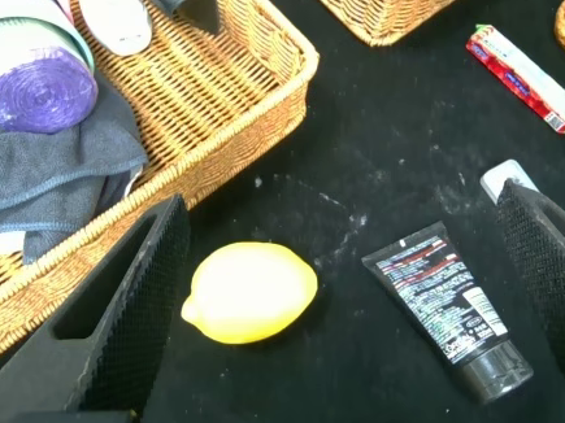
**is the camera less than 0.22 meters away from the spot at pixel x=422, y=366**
Nope

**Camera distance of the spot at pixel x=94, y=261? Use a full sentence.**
The spot at pixel x=94, y=261 has a depth from the camera of 0.284 meters.

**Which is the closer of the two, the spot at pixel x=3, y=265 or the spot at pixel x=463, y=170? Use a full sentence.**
Comparing the spot at pixel x=3, y=265 with the spot at pixel x=463, y=170, the nearer to the camera is the spot at pixel x=3, y=265.

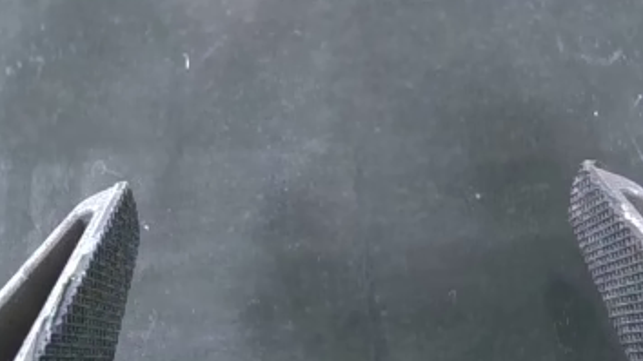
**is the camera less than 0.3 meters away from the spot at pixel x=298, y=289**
Yep

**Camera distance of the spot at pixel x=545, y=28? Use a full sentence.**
The spot at pixel x=545, y=28 has a depth from the camera of 0.246 meters.

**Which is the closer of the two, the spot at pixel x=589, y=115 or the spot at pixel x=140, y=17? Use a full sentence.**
Comparing the spot at pixel x=589, y=115 with the spot at pixel x=140, y=17, the nearer to the camera is the spot at pixel x=589, y=115.

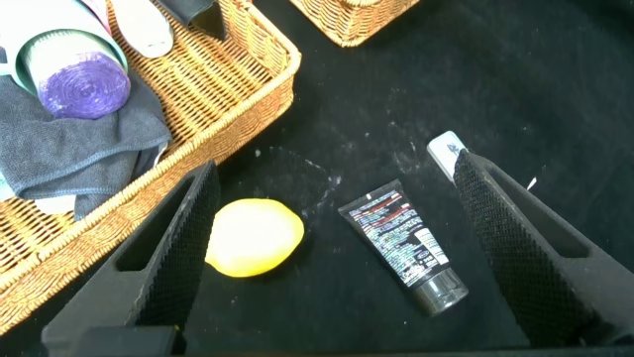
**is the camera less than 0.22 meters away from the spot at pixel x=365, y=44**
Nope

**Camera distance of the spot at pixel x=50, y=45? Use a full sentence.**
The spot at pixel x=50, y=45 has a depth from the camera of 0.237 meters.

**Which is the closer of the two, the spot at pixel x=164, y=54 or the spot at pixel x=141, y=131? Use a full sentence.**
Comparing the spot at pixel x=164, y=54 with the spot at pixel x=141, y=131, the nearer to the camera is the spot at pixel x=141, y=131.

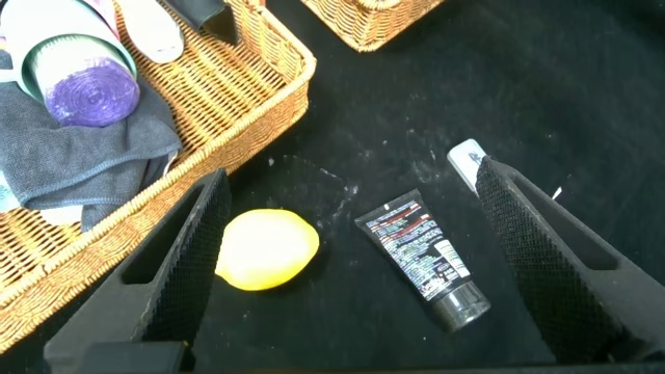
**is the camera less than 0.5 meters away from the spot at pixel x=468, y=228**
Yep

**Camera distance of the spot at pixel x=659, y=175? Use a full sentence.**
The spot at pixel x=659, y=175 has a depth from the camera of 0.406 meters.

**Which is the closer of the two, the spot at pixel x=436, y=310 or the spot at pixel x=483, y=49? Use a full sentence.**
Comparing the spot at pixel x=436, y=310 with the spot at pixel x=483, y=49, the nearer to the camera is the spot at pixel x=436, y=310.

